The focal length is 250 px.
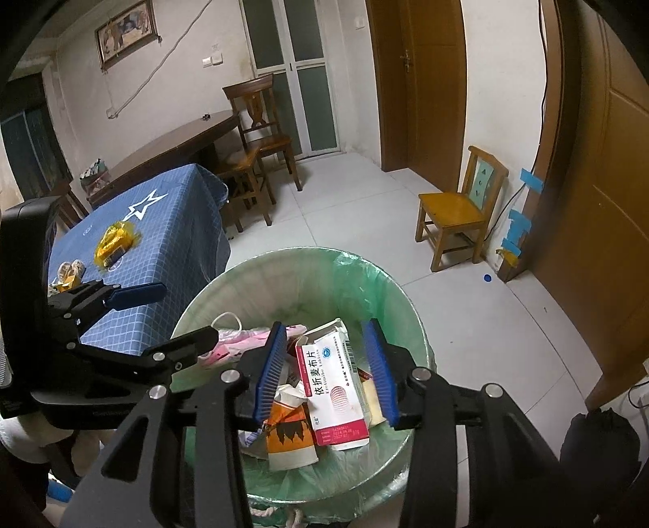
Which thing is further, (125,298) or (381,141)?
(381,141)

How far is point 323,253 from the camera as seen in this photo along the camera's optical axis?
0.25 meters

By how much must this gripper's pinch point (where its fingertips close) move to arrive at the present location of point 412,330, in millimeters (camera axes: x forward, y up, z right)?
(57, -13, 66)

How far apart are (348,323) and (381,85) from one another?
178.9 cm

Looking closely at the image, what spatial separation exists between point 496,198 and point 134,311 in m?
1.15

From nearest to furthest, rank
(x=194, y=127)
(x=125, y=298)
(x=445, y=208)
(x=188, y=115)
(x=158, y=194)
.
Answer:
(x=125, y=298) < (x=158, y=194) < (x=445, y=208) < (x=194, y=127) < (x=188, y=115)

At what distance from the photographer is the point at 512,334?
79.1 centimetres

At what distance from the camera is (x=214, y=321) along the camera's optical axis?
23.7cm

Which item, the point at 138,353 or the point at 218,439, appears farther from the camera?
the point at 138,353

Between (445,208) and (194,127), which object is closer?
(445,208)

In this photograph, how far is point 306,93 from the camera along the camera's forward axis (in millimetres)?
1849

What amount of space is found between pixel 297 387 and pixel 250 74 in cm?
225.8

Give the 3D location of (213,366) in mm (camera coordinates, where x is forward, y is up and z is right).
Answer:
(212, -96, -112)

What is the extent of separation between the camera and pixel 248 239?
147.8 cm

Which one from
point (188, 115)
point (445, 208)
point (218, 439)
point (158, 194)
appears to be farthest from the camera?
point (188, 115)

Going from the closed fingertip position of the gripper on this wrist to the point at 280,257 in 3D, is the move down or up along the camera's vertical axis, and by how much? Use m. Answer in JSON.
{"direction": "up", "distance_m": 0.048}

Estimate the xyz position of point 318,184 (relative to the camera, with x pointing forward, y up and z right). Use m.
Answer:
(1.876, 0.658, -0.077)

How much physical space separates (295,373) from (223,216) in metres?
1.68

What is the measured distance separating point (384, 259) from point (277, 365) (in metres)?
1.15

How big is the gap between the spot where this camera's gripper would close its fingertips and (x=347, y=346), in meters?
0.12

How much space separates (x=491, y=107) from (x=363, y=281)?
1022mm

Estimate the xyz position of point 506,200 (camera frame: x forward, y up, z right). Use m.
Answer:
(0.831, 0.286, 0.756)

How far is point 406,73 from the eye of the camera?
131.4 cm

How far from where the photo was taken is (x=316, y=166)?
84.10 inches

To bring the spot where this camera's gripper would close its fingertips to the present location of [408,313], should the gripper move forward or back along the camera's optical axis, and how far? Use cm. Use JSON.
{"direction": "forward", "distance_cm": 6.4}

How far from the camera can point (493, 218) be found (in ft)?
3.08

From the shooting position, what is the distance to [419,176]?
5.838 feet
